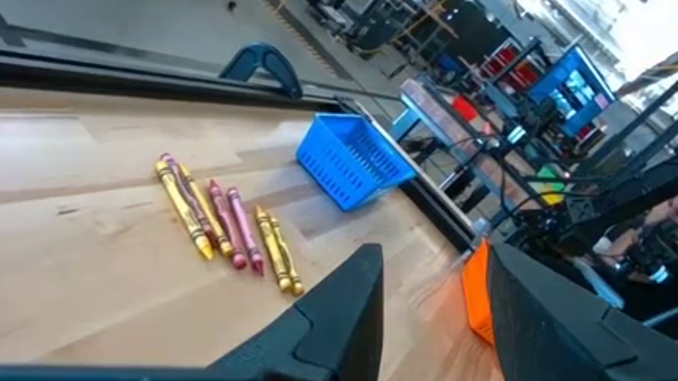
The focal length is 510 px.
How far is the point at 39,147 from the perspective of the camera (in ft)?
1.110

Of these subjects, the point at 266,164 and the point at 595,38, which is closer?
the point at 266,164

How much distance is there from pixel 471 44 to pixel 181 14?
243.2 centimetres

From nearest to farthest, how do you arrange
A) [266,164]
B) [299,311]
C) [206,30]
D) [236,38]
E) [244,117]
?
[299,311] → [266,164] → [244,117] → [206,30] → [236,38]

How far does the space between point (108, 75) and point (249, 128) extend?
6.55 inches

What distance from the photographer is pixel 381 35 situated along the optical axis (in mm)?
4583

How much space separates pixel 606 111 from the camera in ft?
9.277

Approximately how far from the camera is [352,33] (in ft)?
15.338

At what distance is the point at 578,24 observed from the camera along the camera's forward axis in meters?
4.020

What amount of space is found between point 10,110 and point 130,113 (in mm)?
96

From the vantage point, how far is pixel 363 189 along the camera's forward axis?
554mm

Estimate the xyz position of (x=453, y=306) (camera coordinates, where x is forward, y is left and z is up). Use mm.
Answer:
(586, -136, -137)

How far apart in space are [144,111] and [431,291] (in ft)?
1.158

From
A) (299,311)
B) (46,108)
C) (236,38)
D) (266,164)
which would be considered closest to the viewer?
(299,311)

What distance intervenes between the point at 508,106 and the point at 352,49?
2546 mm

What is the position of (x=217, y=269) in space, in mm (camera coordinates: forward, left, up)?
(365, 83, -55)

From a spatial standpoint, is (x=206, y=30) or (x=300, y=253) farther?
(x=206, y=30)

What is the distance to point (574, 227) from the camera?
66.2 centimetres

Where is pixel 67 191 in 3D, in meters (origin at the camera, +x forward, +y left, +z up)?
(0.327, 0.164, 0.000)

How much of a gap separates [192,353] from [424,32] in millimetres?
4511

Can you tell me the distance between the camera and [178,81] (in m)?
0.493

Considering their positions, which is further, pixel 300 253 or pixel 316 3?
pixel 316 3

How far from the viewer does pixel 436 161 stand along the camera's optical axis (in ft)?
7.056
